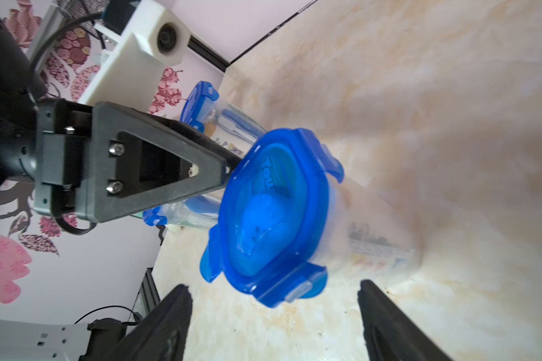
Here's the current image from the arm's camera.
In the approach direction, what's the distance between the fingertips and the lid located at (265, 235), in centimeters?

2.5 centimetres.

How should I move — left/right, up/down — so the gripper aims at the lid located at (265, 235), in centimeters?

0.5 centimetres to the left, then 0.9 centimetres up.

